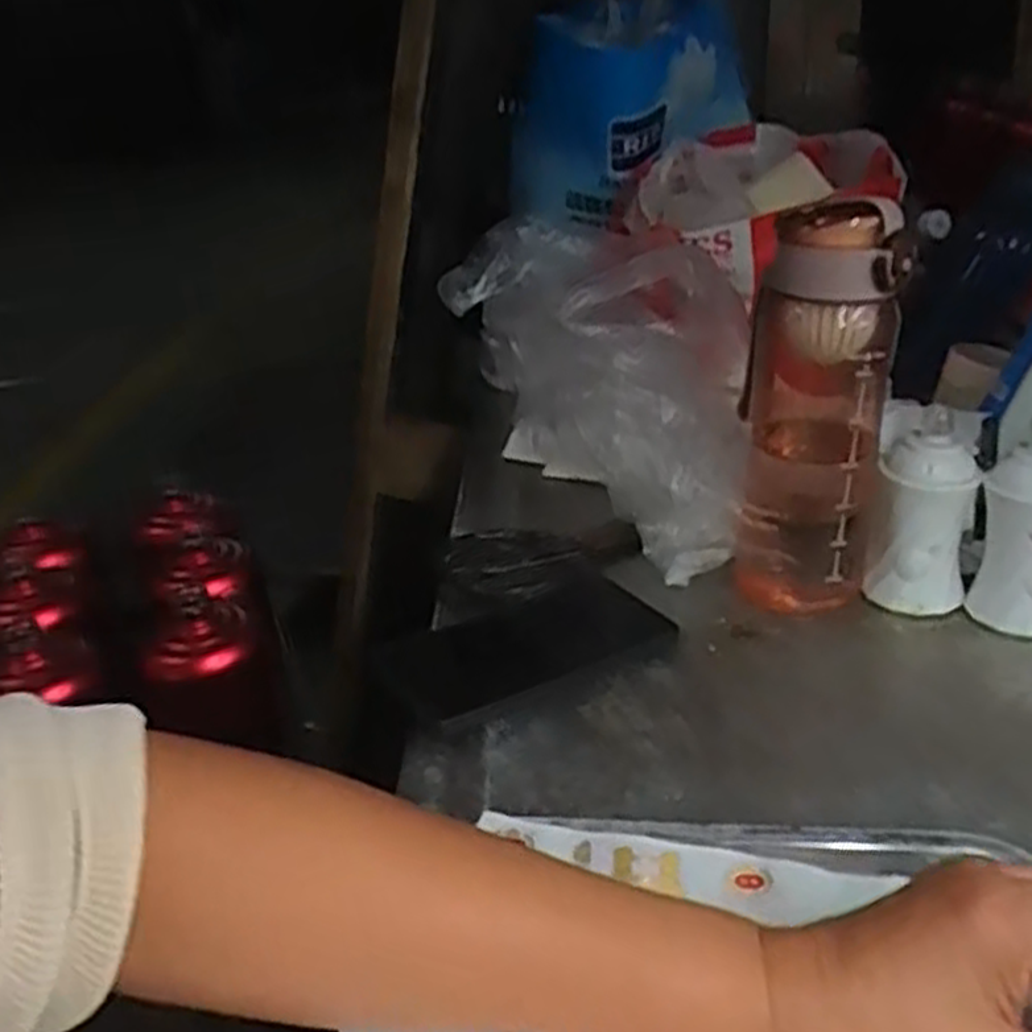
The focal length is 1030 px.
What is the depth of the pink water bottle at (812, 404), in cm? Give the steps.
Edges: (846, 199), (780, 612)
Actual size ~ 24.3 cm
Apparent size = sqrt((846 - 780)**2 + (612 - 199)**2) = 418 px
Depth = focal length * actual size / apparent size = 1030 * 24.3 / 418 = 59.9 cm
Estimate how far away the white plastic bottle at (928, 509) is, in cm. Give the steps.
Edges: (937, 404), (911, 616)
Actual size ~ 12.7 cm
Apparent size = sqrt((937 - 911)**2 + (616 - 404)**2) = 214 px
Depth = focal length * actual size / apparent size = 1030 * 12.7 / 214 = 61.1 cm
